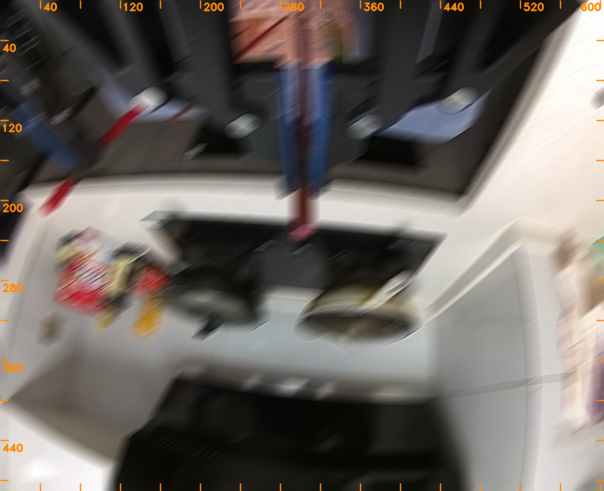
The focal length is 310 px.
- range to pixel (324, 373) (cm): 100.8
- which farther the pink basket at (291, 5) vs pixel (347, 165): pixel (347, 165)
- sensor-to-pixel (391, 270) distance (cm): 83.3
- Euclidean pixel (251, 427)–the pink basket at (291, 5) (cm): 97.3
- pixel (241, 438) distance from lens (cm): 75.8
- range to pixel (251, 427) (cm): 79.8
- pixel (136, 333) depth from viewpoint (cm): 108.2
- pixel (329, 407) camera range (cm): 87.3
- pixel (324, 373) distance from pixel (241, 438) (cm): 37.6
